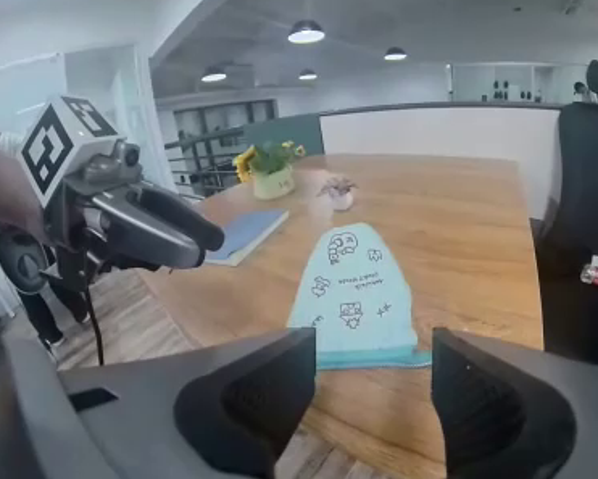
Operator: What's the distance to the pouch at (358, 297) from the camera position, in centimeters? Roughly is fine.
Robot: The range from the camera to the pouch at (358, 297) is 26 centimeters.
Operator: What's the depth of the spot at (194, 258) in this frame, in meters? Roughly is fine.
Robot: The distance from the camera to the spot at (194, 258) is 0.20 meters.
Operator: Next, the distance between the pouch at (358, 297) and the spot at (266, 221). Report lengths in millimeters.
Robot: The distance separating the pouch at (358, 297) and the spot at (266, 221) is roughly 364 millimeters.
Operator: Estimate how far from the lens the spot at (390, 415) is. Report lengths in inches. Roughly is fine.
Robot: The spot at (390, 415) appears at a camera distance of 7 inches.
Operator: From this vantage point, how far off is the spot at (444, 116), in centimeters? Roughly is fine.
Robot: The spot at (444, 116) is at a depth of 76 centimeters.
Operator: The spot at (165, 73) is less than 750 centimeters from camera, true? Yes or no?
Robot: yes
